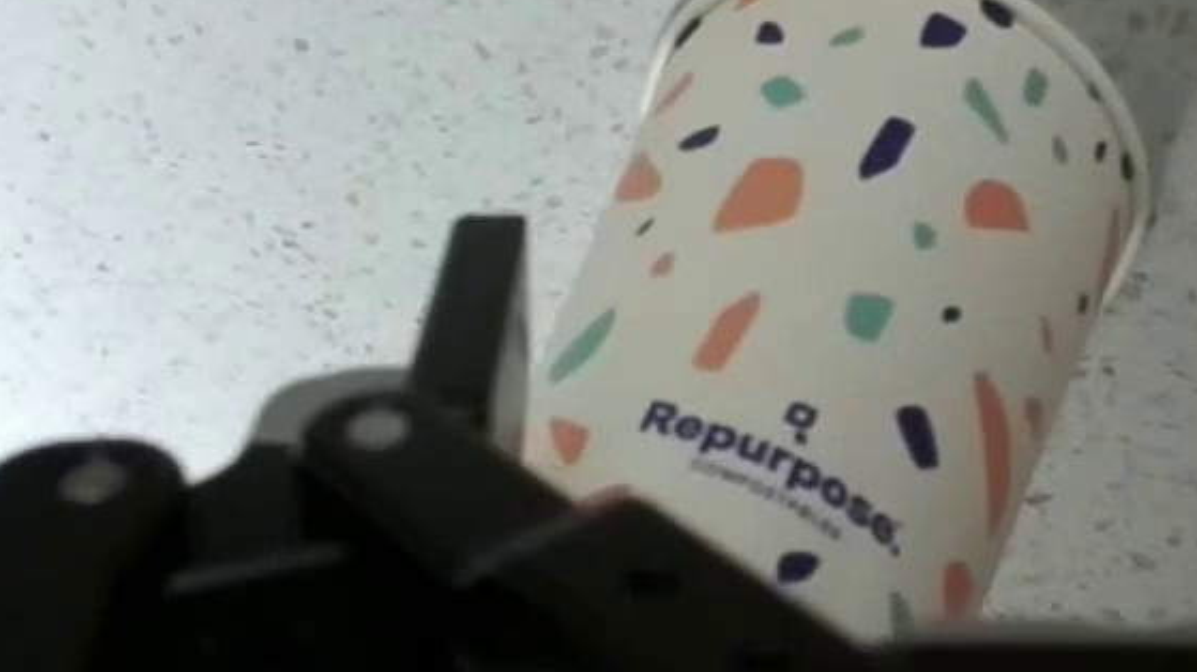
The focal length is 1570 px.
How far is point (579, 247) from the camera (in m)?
0.314
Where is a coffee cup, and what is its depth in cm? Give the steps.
Pixel: (844, 255)
Endpoints: (620, 175), (1074, 372)
Size in pixels = sqrt((1074 - 620)**2 + (372 - 175)**2) = 495 px
Real size ~ 7.0 cm
Depth = focal length * real size / size in pixels = 1570 * 7.0 / 495 = 22.2 cm
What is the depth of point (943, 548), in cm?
19.0
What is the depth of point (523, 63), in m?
0.290
